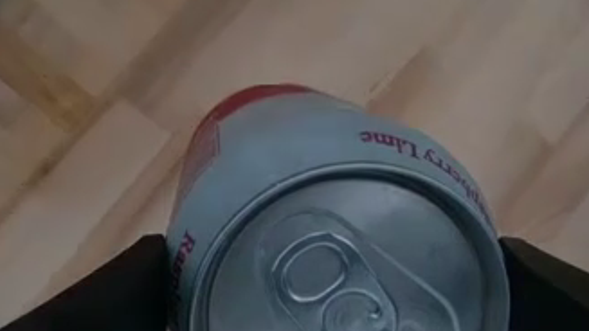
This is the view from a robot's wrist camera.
The Euclidean distance from the gripper fingertips to the can seen at (341, 277) is 1.7 cm.
